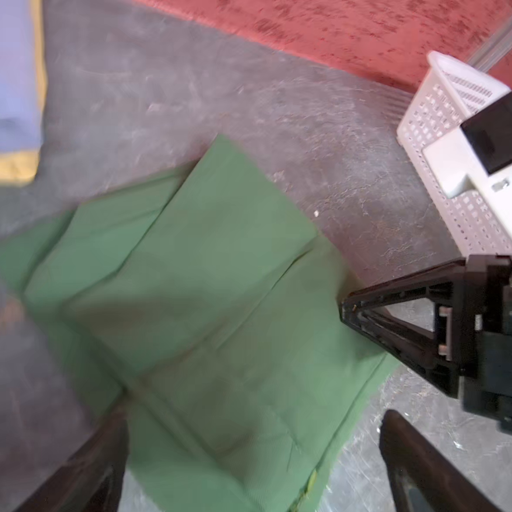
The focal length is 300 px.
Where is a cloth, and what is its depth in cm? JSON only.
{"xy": [183, 285], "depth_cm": 20.3}
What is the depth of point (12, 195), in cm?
20.2
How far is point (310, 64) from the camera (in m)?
0.475
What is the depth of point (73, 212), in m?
0.212
